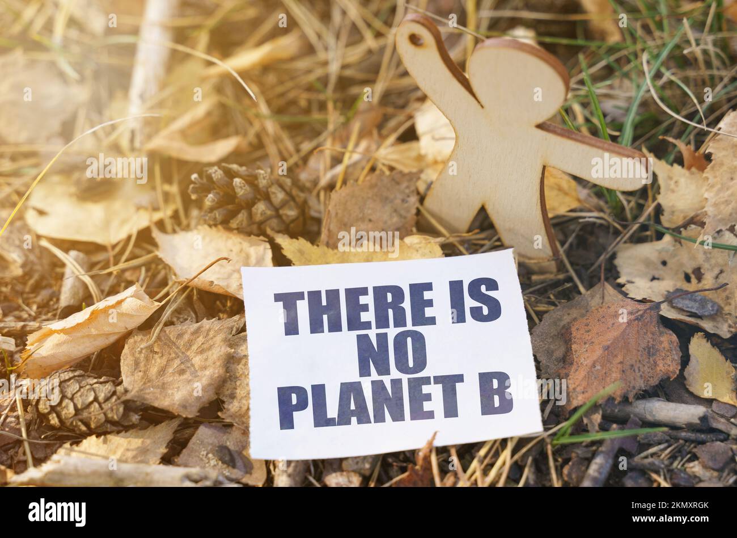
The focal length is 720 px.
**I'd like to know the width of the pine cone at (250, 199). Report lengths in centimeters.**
Looks like 2.4 centimeters.

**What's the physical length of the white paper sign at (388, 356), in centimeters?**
I'd guess 9.4 centimeters.

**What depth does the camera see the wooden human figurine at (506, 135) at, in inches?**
It's 9.5 inches away.

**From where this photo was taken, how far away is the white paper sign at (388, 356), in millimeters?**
Around 245 millimeters.

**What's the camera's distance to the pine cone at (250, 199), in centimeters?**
Maybe 26.2 centimeters.

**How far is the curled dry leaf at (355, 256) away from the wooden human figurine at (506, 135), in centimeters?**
roughly 6.6 centimeters

